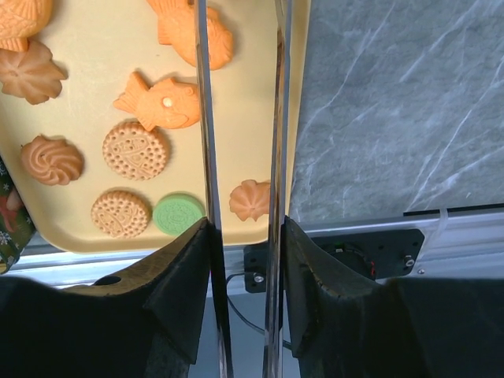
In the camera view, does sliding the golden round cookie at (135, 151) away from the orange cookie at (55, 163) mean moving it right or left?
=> Right.
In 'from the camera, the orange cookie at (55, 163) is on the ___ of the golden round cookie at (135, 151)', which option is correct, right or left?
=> Left.
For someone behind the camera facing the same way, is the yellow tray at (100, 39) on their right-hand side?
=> No.
